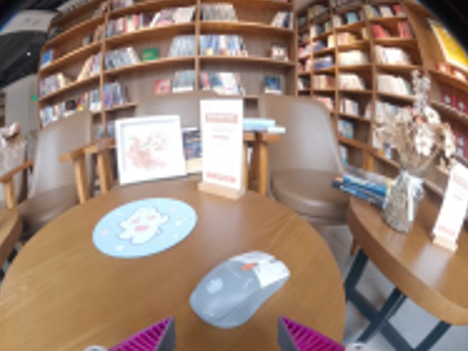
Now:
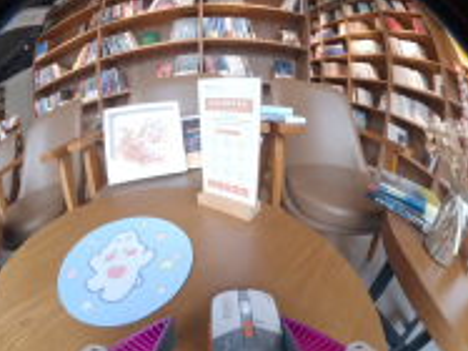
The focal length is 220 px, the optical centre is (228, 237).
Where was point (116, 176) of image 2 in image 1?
[126, 177]
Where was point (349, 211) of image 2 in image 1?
[323, 203]
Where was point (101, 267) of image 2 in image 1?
[129, 226]
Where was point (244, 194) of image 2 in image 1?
[232, 181]
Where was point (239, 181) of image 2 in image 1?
[229, 172]
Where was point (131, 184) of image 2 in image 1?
[139, 184]
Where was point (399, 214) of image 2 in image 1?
[360, 197]
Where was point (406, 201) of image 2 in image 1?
[369, 188]
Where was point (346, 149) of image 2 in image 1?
[326, 154]
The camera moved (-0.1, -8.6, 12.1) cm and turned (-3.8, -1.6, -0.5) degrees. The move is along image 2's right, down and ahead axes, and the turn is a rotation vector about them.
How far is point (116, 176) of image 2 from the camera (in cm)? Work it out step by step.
Match in image 1: (126, 177)
Lens distortion: too large to triangulate
Estimated depth ~ 66.3 cm
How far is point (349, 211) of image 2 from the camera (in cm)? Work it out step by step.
Match in image 1: (323, 203)
Lens distortion: too large to triangulate
Estimated depth ~ 56.9 cm
